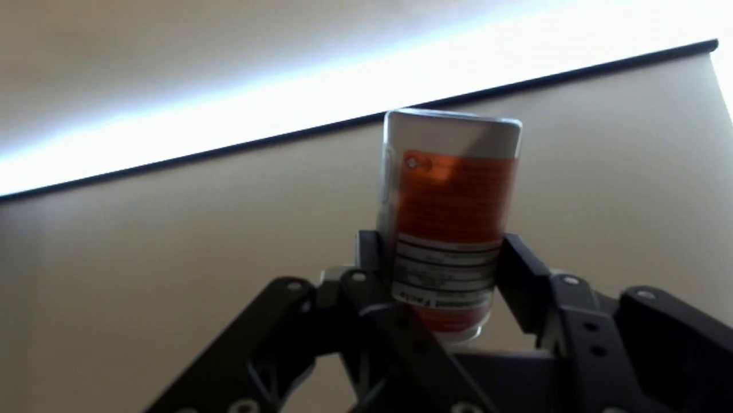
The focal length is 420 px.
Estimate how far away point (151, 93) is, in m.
0.528
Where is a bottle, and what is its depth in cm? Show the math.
Position in the image: (453, 200)
Endpoints: (379, 219), (503, 233)
Size in the image = √((503 − 379)² + (233 − 219)²) = 125 px
Actual size ≈ 4.3 cm
Distance = focal length × actual size / size in the image = 420 × 4.3 / 125 = 14.4 cm
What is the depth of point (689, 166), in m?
0.459
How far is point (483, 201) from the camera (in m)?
0.134
